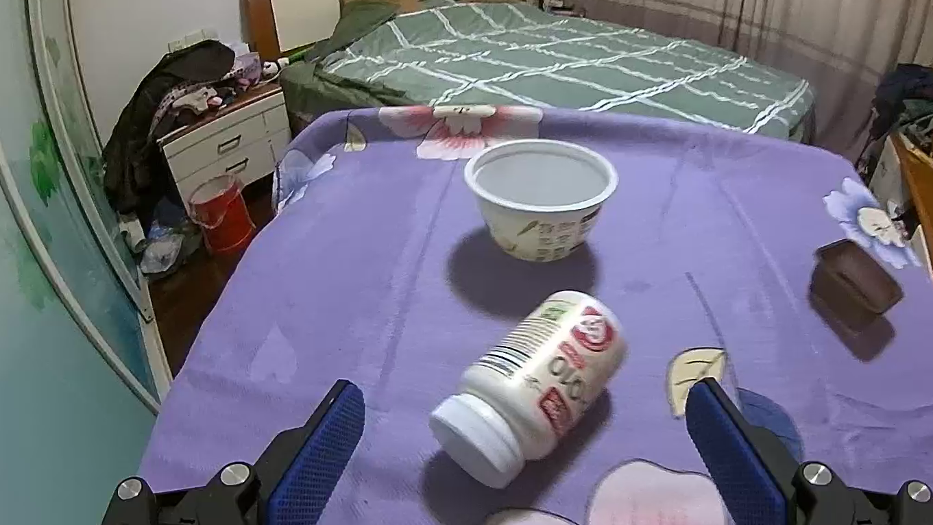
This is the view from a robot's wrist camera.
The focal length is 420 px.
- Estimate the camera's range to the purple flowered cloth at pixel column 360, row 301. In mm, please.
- Approximately 239 mm.
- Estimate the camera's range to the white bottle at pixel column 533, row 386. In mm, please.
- Approximately 150 mm.
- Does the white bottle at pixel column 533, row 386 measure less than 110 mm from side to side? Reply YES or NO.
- YES
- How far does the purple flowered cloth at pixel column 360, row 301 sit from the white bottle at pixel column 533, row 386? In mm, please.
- Somewhere around 136 mm.
